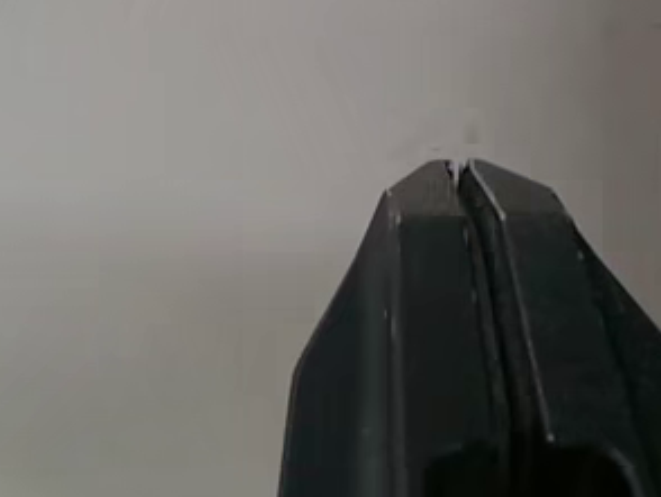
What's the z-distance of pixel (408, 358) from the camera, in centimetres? 6.4 centimetres
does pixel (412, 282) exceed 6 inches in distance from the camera No
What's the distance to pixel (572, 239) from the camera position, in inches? 3.0 inches
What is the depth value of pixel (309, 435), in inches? 2.6 inches
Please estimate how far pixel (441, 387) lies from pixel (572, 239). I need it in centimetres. 2.2 centimetres
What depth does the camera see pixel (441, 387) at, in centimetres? 6.2 centimetres
